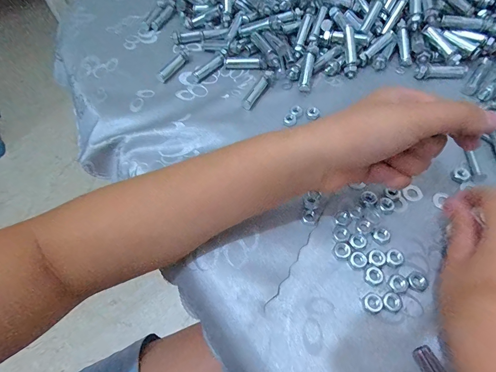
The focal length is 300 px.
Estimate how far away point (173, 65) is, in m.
0.353
